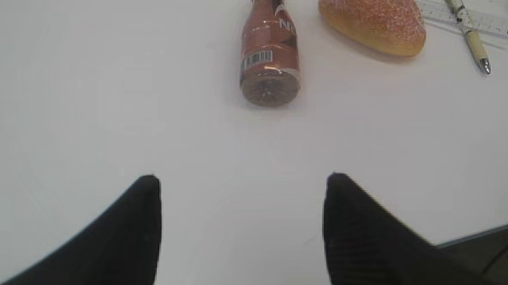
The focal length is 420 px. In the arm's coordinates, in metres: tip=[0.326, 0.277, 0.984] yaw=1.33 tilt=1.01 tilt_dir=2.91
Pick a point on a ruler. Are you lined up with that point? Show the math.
Ruler: pixel (434, 11)
Spot straight below the gripper: below the image
Error right in the image ≈ 0.214 m
Error up in the image ≈ 0.314 m
Image right, in the arm's axes = (cos(yaw), sin(yaw)) = (cos(1.33), sin(1.33)) = (0.238, 0.971)
Image up, in the arm's axes = (-sin(yaw), cos(yaw)) = (-0.971, 0.238)
Move = error right · image right + error up · image up = 0.214 · (0.238, 0.971) + 0.314 · (-0.971, 0.238) = (-0.254, 0.283) m
Target = tip + move = (0.326, 0.277) + (-0.254, 0.283) = (0.072, 0.560) m
Length of the move = √((-0.254)² + 0.283²) = 0.380 m
Lined up (within 0.02 m)? 0.380 ≥ 0.02, so no
